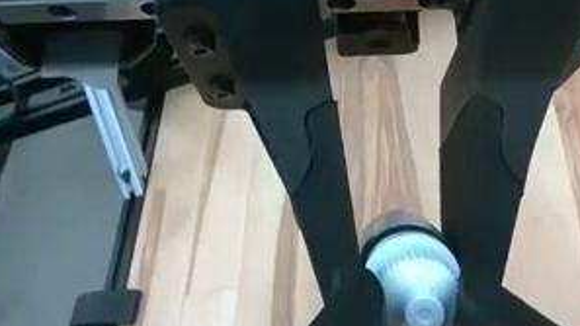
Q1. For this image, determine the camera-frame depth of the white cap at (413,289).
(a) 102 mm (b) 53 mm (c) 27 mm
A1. a

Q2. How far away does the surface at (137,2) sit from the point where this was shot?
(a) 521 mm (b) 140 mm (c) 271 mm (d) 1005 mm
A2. b

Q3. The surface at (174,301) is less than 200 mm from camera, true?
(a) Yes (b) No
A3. b

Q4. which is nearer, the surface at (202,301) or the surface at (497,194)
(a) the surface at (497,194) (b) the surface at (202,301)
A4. a

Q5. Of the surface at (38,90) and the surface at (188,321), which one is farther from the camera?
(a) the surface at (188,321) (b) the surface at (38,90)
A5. b

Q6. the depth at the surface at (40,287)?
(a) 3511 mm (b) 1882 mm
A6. b

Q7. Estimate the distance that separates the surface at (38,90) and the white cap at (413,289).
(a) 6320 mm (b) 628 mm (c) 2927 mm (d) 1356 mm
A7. b

